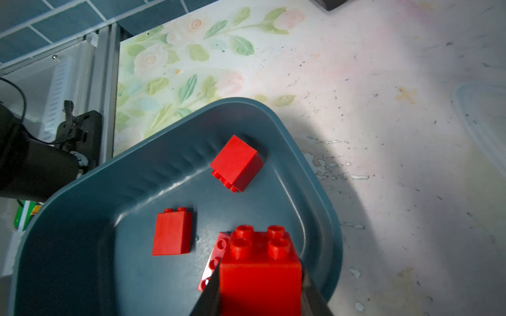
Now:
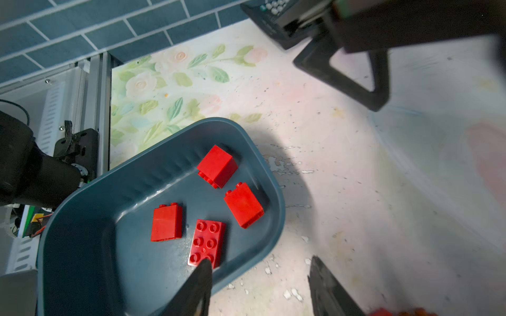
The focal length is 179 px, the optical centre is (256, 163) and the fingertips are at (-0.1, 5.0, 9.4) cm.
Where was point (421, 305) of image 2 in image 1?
out of view
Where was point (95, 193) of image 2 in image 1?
[87, 190]
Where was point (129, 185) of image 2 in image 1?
[128, 182]
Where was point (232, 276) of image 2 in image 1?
out of view
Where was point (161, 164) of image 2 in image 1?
[166, 157]
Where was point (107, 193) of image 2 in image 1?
[103, 190]
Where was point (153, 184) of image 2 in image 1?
[158, 181]
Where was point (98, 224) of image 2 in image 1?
[94, 225]
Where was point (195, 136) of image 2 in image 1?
[209, 123]
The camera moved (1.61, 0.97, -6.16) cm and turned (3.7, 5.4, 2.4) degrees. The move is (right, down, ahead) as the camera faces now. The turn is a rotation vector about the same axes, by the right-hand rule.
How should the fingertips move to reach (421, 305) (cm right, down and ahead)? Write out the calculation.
Match in image 1: out of view, so can't triangulate
Depth by eye ≈ 18.1 cm
Right of the camera ≈ 16.8 cm
Down from the camera ≈ 13.5 cm
From the fingertips = (right, down, depth) − fingertips = (16.8, 13.5, 18.1) − (-0.1, 5.0, 9.4) = (16.9, 8.5, 8.7) cm
If I closed now, would that point be between the fingertips? no
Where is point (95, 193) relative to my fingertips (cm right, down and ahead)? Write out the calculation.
Match in image 1: (87, 190)
Lens distortion: small
Without the rotation = (87, 190) rotated by (-3.7, -5.4, -2.4) degrees = (51, 214)
Disparity in x = 51 − 95 = -44 px
Pixels from centre = 51 − 256 = -205 px
Depth = (focal length × move right − pixels from centre × move ahead) ÷ disparity = (179 × 1.61 − (-205) × (-6.16)) ÷ (-44) = (288.19 − 1262.8) ÷ (-44) = -974.61 ÷ (-44) = 22.2 cm
Right of the camera ≈ -20.2 cm
Down from the camera ≈ 3.4 cm
From the fingertips = (right, down, depth) − fingertips = (-20.2, 3.4, 22.2) − (-0.1, 5.0, 9.4) = (-20.1, -1.6, 12.8) cm
If I closed now, would that point be between the fingertips? no
